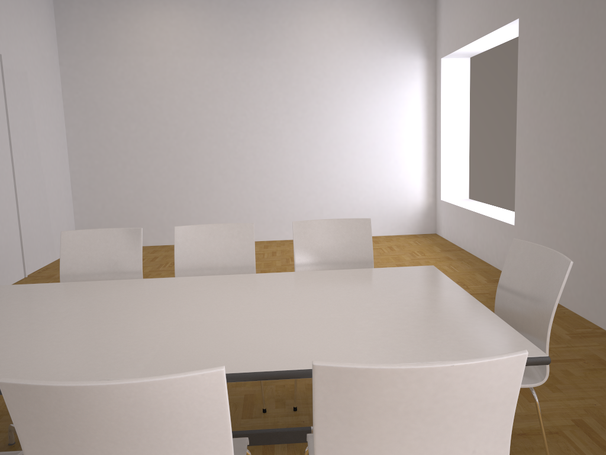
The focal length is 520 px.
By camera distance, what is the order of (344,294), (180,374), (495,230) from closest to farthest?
1. (180,374)
2. (344,294)
3. (495,230)

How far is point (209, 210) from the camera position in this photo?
295 inches

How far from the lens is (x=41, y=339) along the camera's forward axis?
74.9 inches

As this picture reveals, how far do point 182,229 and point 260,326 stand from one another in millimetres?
1338

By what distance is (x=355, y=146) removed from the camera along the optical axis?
747cm

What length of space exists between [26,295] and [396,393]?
6.67ft

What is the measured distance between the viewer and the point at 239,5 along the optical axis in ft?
23.4

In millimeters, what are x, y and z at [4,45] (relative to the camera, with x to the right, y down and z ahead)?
(-3241, -1850, 5695)

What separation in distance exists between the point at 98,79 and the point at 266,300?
599 cm

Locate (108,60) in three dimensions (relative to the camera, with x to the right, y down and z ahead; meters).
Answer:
(-2.65, -2.12, 7.15)

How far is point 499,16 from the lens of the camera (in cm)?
524

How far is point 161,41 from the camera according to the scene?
7.15 metres

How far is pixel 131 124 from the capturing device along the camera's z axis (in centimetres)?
728

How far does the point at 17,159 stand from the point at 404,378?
5.95m

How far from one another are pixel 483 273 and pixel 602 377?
239 cm

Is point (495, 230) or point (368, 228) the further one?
point (495, 230)

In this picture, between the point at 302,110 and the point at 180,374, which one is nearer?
the point at 180,374

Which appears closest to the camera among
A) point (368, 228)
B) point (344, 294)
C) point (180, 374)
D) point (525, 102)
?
point (180, 374)

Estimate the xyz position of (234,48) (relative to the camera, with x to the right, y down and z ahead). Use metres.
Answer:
(-0.94, -2.30, 7.21)

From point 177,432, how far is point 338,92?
662 centimetres

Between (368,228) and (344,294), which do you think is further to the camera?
(368,228)

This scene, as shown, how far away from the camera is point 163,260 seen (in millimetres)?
6532

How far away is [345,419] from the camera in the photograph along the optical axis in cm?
118
